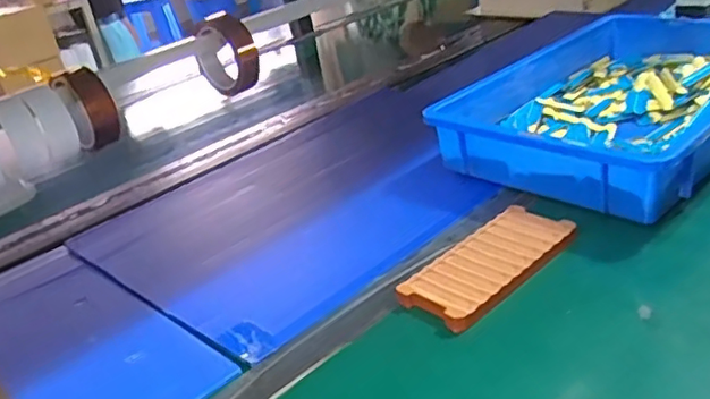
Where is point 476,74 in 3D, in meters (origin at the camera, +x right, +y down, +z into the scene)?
(0.230, -0.236, 1.254)

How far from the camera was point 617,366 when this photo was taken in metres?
0.485

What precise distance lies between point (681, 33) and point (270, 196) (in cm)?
63.0

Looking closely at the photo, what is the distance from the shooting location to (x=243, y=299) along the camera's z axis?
64.4 cm

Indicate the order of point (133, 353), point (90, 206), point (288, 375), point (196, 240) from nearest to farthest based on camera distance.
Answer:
point (288, 375), point (133, 353), point (196, 240), point (90, 206)

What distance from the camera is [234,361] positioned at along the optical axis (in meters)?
0.554

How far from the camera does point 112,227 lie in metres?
0.801

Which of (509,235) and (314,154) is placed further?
(314,154)

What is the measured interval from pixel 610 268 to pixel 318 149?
46.0 cm

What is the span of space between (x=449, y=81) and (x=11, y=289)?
0.807 meters

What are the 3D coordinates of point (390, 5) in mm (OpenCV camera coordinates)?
(144, -783, 2677)

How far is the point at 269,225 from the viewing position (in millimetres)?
783

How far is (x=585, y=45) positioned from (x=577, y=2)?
38.9 cm

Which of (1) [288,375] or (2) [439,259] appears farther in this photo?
(2) [439,259]

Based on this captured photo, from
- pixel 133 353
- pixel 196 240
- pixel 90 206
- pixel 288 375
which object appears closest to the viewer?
pixel 288 375

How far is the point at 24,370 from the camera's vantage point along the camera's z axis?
595mm

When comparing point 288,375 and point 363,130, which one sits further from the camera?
point 363,130

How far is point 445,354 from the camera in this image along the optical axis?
20.77 inches

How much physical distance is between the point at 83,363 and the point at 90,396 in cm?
5.1

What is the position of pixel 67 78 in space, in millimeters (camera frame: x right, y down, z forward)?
(-307, -129, 710)

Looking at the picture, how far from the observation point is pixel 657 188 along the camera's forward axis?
23.84 inches

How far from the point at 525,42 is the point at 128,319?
985 millimetres

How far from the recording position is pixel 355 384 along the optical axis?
51.7 cm
